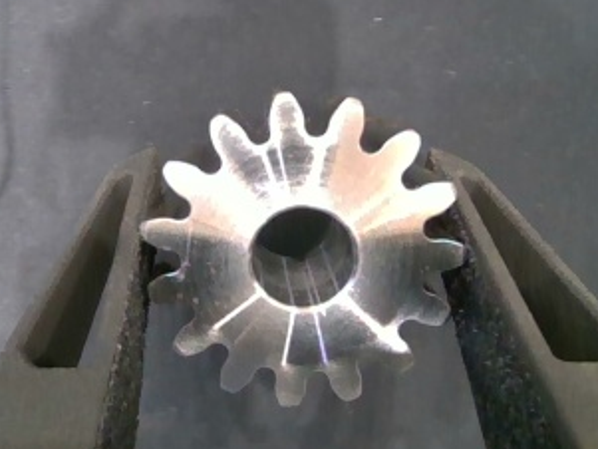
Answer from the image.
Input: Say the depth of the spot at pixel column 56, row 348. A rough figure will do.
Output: 8cm
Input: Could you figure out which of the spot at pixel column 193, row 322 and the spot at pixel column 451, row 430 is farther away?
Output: the spot at pixel column 451, row 430
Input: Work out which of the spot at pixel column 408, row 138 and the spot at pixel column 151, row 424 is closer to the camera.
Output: the spot at pixel column 408, row 138
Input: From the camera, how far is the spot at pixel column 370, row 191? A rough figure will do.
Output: 10cm
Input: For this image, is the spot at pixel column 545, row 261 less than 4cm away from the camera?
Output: no
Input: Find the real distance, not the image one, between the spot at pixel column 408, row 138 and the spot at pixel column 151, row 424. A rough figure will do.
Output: 10cm
